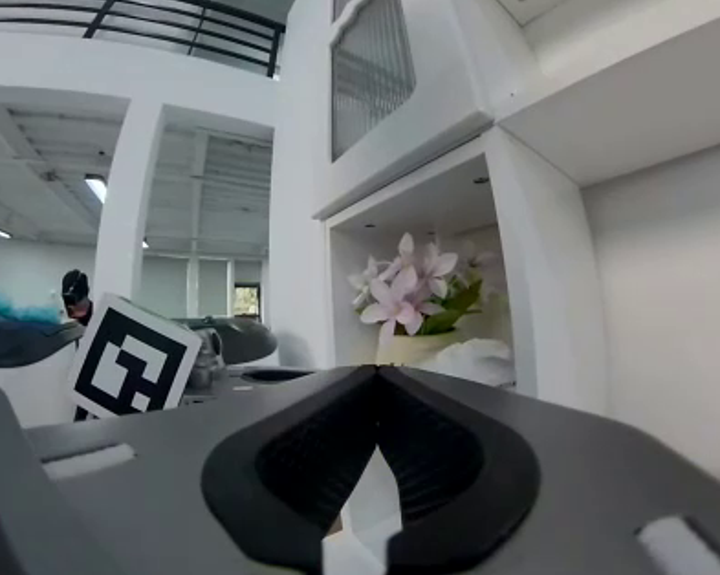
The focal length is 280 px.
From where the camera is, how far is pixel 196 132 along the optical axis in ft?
5.43

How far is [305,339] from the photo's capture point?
1.12 meters

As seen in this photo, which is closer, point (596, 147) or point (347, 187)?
point (596, 147)

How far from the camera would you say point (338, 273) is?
1.290ft

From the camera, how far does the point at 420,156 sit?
0.22 meters

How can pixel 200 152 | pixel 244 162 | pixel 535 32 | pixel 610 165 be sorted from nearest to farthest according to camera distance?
pixel 610 165 < pixel 535 32 < pixel 200 152 < pixel 244 162

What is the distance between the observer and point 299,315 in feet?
3.85

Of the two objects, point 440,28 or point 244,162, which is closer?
point 440,28

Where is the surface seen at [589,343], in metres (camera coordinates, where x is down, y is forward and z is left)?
(0.069, 0.237, -0.230)

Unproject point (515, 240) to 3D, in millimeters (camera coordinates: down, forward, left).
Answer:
(-27, 163, -102)

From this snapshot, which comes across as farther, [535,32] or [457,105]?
[535,32]

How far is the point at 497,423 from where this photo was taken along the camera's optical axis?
0.07 m

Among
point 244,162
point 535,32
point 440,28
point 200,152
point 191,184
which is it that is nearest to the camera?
point 440,28

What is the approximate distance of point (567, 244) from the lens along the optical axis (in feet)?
0.71

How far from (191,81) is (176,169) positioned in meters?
1.08

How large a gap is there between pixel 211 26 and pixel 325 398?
9.680 feet

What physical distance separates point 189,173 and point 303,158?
6.184 ft

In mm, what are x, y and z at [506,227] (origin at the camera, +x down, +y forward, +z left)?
(-37, 168, -98)

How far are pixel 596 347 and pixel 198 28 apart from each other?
2.92m

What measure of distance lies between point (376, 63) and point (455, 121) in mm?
175

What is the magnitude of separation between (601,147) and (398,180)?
8.05 inches

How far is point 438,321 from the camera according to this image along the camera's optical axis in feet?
1.07

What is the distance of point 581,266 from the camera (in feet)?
0.79
